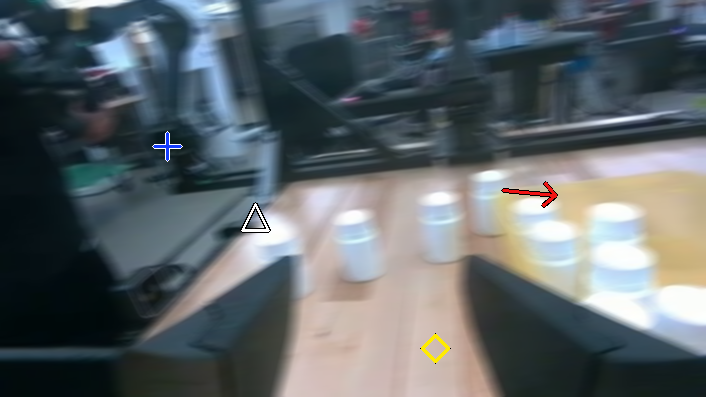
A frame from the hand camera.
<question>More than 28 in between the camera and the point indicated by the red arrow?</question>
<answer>no</answer>
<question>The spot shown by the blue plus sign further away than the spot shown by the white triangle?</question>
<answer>yes</answer>
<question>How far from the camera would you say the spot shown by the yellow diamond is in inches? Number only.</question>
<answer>12.6</answer>
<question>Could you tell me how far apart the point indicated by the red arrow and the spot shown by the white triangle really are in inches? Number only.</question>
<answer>17.9</answer>
